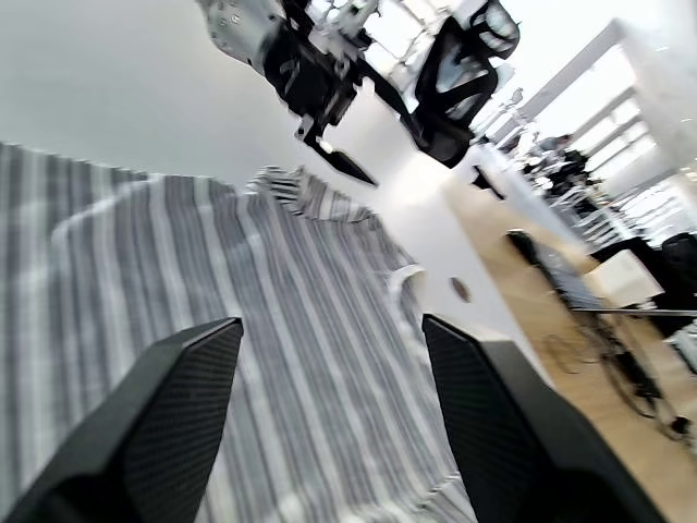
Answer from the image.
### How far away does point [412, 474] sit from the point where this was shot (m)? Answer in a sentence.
The camera sees point [412, 474] at a depth of 0.242 m.

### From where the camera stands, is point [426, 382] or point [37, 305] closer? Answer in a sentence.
Depth-wise, of point [426, 382] and point [37, 305], the nearer is point [37, 305].

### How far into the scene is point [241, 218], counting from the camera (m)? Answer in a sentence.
The z-distance from the camera to point [241, 218] is 0.288 m.

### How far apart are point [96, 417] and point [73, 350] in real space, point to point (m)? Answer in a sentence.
As the crow flies, point [96, 417] to point [73, 350] is 0.149 m.

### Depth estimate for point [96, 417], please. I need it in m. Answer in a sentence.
From the viewpoint of this photo, point [96, 417] is 0.057 m away.

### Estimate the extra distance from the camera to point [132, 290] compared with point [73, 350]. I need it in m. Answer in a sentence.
Behind point [73, 350], at a greater camera distance, sits point [132, 290], by 0.033 m.

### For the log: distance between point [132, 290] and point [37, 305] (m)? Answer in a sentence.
Point [132, 290] and point [37, 305] sit about 0.044 m from each other.

